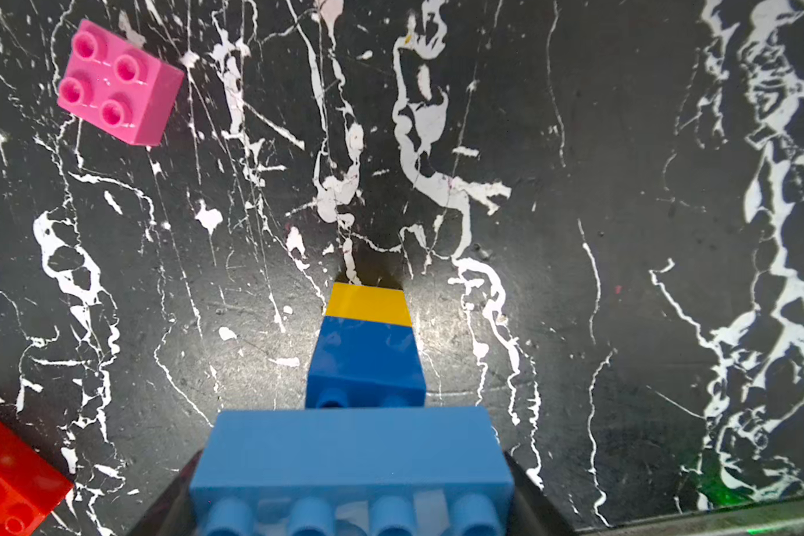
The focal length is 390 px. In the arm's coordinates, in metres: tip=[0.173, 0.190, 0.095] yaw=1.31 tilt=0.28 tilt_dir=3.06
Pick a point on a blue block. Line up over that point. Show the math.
Blue block: pixel (370, 349)
Going straight down, the gripper lands at: (361, 467)
Error right in the picture ≈ 0.001 m
Error up in the picture ≈ 0.014 m
Picture right, in the arm's axes = (cos(yaw), sin(yaw)) = (cos(1.31), sin(1.31)) = (0.258, 0.966)
Picture up, in the arm's axes = (-sin(yaw), cos(yaw)) = (-0.966, 0.258)
Move = error right * picture right + error up * picture up = 0.001 * (0.258, 0.966) + 0.014 * (-0.966, 0.258) = (-0.013, 0.005) m
Target = tip + move = (0.173, 0.190) + (-0.013, 0.005) = (0.160, 0.195) m
Length of the move = sqrt((-0.013)^2 + 0.005^2) = 0.014 m
Lined up already (within 0.02 m)? 0.014 < 0.02, so yes
